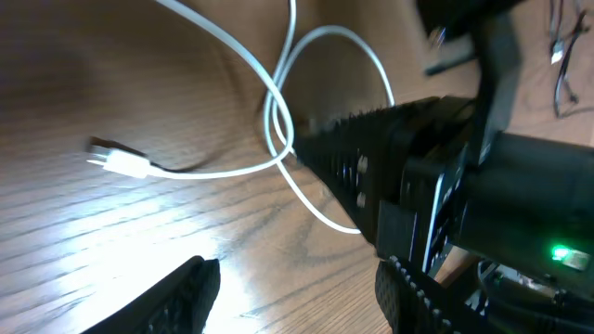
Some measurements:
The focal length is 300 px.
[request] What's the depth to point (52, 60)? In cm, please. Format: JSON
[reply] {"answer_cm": 12.3}
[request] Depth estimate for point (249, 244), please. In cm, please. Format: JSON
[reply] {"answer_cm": 19.6}
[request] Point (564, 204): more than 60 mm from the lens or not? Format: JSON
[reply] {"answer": true}
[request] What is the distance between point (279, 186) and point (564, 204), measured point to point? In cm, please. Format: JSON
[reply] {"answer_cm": 14.4}
